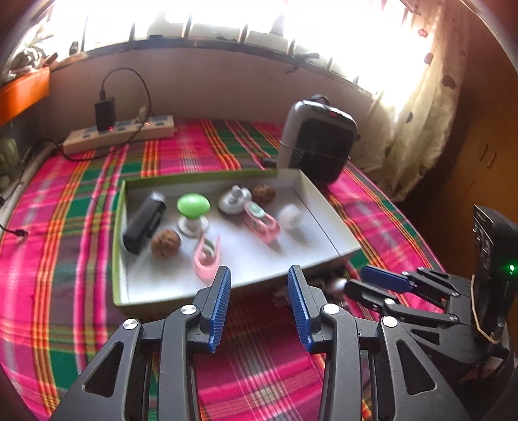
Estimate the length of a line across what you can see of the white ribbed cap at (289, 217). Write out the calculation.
Physical size ≈ 2.9 cm
Edges: (280, 209), (298, 225)
Apparent size = √((298 − 280)² + (225 − 209)²) = 24 px
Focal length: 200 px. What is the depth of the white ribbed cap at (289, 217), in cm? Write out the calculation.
Depth = focal length × physical size ÷ apparent size = 200 × 2.9 ÷ 24 = 24.2 cm
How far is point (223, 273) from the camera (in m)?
0.11
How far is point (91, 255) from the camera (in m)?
0.15
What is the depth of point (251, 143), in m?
0.41
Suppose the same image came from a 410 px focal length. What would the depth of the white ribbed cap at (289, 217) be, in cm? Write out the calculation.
Depth = focal length × physical size ÷ apparent size = 410 × 2.9 ÷ 24 = 49.5 cm
